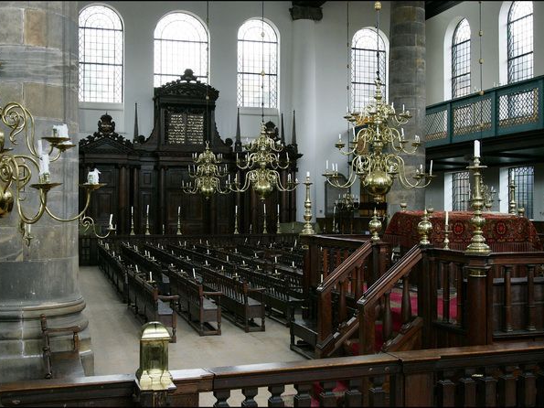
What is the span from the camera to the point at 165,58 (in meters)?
23.3

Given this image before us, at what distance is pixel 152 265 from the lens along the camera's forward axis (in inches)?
456

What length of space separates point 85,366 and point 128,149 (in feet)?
52.9

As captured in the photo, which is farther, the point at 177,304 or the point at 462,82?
the point at 462,82

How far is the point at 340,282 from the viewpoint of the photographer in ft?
22.9

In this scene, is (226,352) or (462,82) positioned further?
(462,82)

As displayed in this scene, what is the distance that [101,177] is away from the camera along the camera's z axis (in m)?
21.0

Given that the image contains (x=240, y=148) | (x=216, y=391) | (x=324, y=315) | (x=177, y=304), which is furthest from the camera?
(x=240, y=148)

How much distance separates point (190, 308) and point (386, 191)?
355 cm

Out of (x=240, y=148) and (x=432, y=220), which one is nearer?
(x=432, y=220)

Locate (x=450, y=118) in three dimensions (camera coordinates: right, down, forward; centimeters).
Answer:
(548, -263, 1904)

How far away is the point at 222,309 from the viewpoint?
432 inches

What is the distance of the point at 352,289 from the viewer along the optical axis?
7254 mm

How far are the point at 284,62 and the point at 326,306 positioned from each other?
60.9ft

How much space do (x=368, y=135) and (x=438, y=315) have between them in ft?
14.1

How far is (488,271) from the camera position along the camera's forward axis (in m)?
5.25

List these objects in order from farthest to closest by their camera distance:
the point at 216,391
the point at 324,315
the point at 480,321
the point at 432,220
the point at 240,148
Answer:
the point at 240,148, the point at 432,220, the point at 324,315, the point at 480,321, the point at 216,391

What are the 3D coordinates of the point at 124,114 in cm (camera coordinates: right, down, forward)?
(-536, -325, 2253)

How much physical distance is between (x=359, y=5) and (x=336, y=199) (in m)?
7.94

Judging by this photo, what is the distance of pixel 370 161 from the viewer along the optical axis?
9.88 metres

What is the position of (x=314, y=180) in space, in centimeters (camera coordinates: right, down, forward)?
(167, -91, 2407)

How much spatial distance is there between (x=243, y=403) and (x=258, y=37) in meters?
22.2

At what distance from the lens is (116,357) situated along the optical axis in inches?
289
